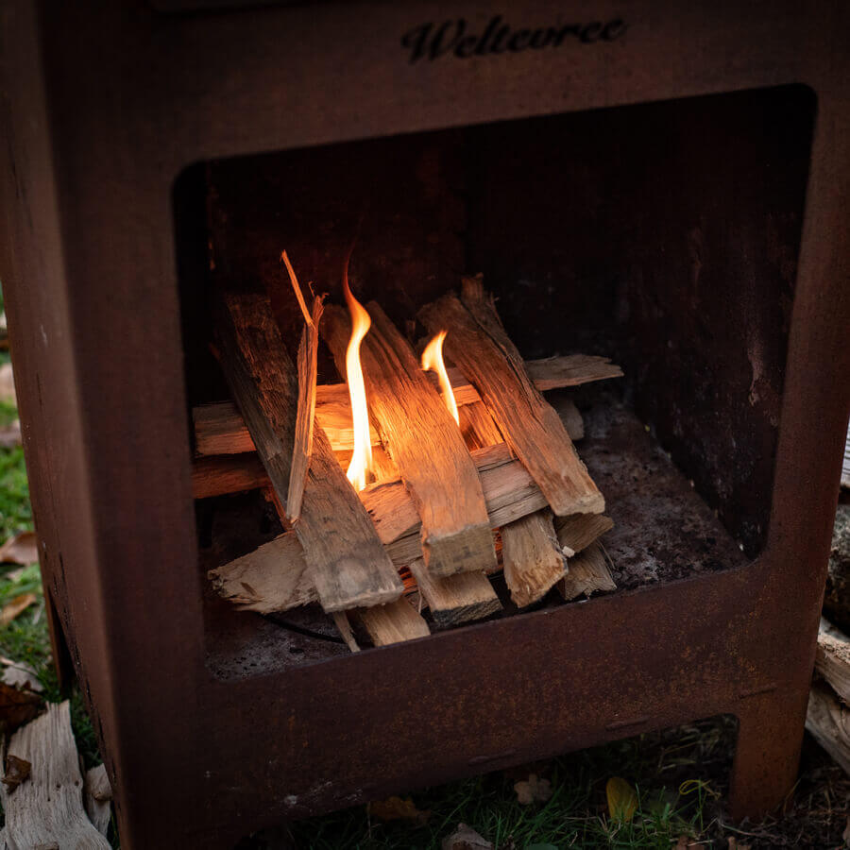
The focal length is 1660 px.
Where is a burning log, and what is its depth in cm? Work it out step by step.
Position in the image: (335, 407)
Edge pixels: (195, 433), (619, 369)
Apparent size = √((619 - 195)² + (433 - 369)²) = 429 px
True size ≈ 28.0 cm
Depth = focal length · true size / apparent size = 1660 · 28.0 / 429 = 108.3 cm
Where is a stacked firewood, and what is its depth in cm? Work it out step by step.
Position in the image: (416, 469)
Edge pixels: (194, 413), (609, 522)
Apparent size = √((609 - 194)² + (522 - 413)²) = 429 px
True size ≈ 27.0 cm
Depth = focal length · true size / apparent size = 1660 · 27.0 / 429 = 104.5 cm
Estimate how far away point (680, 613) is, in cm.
103.8
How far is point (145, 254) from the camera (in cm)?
86.6
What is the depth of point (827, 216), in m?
0.961
